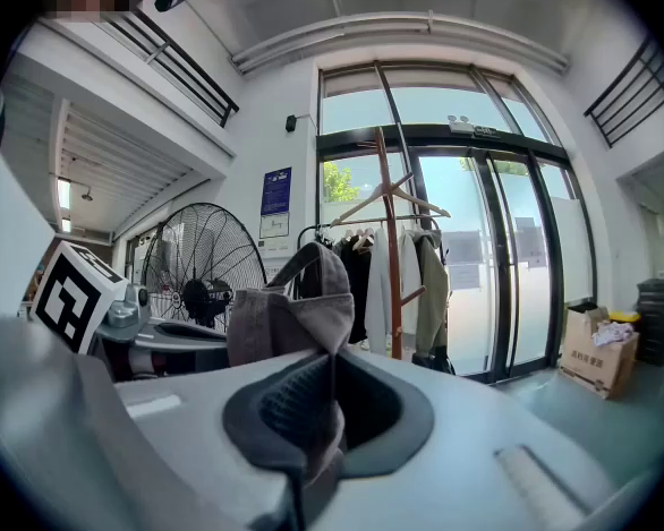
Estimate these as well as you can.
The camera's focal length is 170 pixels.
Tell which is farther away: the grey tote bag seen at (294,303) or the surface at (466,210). surface at (466,210)
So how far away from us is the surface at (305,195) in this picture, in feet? 4.5
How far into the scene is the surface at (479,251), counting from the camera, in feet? 4.1
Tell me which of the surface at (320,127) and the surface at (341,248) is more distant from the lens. surface at (320,127)
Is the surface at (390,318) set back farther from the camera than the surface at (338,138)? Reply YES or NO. NO
